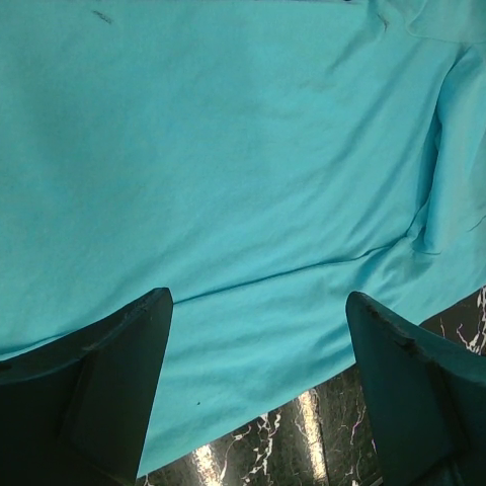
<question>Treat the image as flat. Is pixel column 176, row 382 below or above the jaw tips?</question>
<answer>below</answer>
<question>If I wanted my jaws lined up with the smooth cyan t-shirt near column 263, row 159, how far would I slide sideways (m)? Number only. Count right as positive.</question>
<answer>+0.001</answer>
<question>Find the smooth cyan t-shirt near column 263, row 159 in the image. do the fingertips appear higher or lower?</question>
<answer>lower</answer>
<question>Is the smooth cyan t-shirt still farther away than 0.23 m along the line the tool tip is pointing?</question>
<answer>no</answer>
